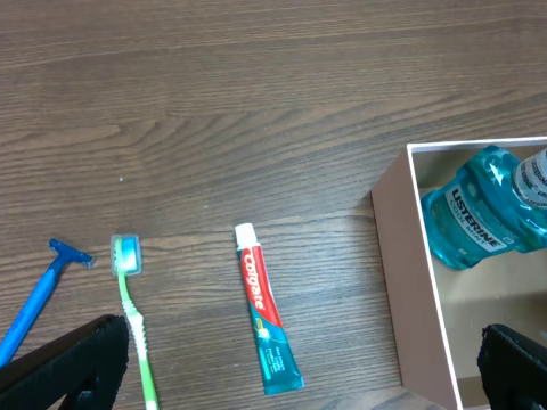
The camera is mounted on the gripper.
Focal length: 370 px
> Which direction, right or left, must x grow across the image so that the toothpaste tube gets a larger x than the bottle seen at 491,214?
left
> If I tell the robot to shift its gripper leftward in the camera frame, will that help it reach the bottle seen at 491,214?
no
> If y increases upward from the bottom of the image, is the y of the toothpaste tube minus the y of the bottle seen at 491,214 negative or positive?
negative
